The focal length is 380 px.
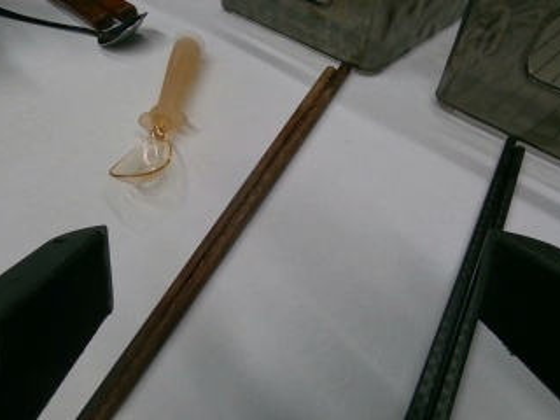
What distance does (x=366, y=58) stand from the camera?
0.23 meters

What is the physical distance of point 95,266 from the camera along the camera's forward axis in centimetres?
7.9

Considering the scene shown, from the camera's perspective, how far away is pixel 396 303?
0.14 m

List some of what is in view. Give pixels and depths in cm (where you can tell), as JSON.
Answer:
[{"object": "black chopsticks", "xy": [471, 282]}, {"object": "brown chopsticks", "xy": [233, 237], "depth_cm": 16.3}]

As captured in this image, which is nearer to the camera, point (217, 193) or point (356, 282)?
point (356, 282)

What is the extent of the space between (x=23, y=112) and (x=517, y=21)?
26.5 centimetres

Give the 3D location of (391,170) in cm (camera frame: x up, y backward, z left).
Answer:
(1.9, -18.6, -5.3)

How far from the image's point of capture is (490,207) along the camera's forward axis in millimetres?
171

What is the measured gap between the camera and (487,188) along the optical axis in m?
0.18

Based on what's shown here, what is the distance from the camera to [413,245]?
159mm

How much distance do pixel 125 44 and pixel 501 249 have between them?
278mm

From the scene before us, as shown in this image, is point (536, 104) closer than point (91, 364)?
No

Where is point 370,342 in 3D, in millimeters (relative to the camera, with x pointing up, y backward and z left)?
(-46, -135, -31)

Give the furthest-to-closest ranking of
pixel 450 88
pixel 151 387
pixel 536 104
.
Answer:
pixel 450 88, pixel 536 104, pixel 151 387

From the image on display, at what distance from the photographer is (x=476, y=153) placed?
0.19m

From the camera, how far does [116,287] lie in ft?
0.49

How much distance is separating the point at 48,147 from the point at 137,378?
14.4 cm

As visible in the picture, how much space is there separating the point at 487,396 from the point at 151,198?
15.2 centimetres
